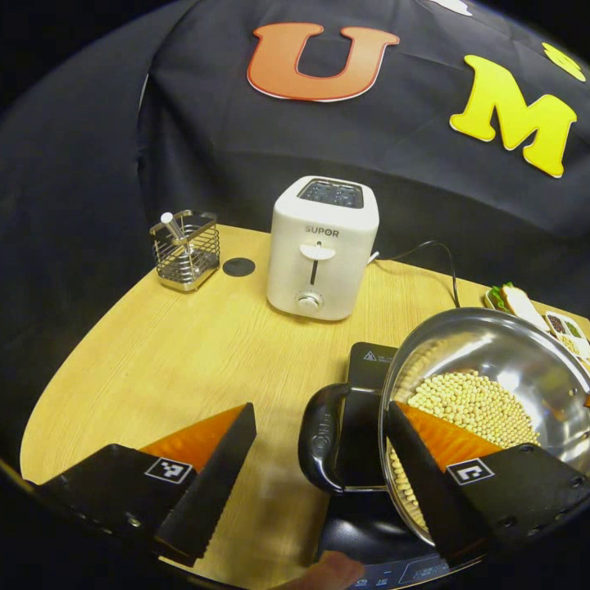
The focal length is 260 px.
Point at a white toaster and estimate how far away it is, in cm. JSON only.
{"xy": [325, 210], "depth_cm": 25.9}
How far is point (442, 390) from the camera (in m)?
0.213
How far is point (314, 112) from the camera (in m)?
0.393
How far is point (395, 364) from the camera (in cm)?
16.4
